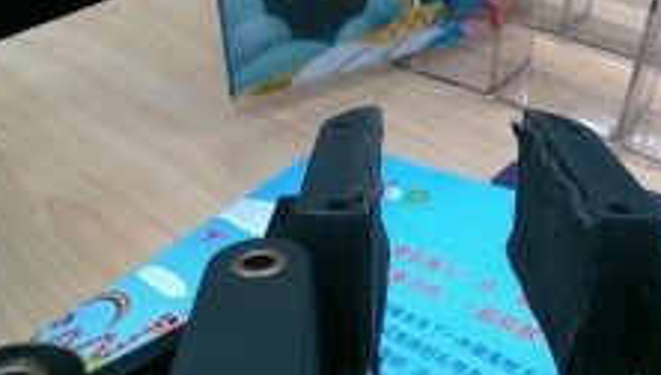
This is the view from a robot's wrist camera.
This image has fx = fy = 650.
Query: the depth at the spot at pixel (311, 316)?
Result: 6.4 centimeters
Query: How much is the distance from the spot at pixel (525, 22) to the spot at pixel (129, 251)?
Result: 25.3 centimeters
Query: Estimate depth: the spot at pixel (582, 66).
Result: 40.9 centimeters
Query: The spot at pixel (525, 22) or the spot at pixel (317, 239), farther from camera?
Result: the spot at pixel (525, 22)
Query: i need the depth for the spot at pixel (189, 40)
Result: 47.3 centimeters
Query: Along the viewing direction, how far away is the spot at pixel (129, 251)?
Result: 31.7 centimeters
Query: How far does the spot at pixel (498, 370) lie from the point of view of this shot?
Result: 18.9 centimeters
